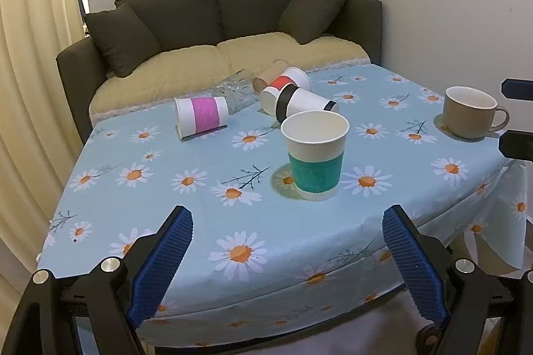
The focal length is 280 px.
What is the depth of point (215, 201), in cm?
33.5
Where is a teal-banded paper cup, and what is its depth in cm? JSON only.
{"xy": [316, 134], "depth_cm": 31.7}
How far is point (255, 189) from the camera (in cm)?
35.2
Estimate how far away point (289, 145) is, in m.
0.292
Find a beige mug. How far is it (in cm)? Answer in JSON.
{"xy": [470, 110], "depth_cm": 37.2}
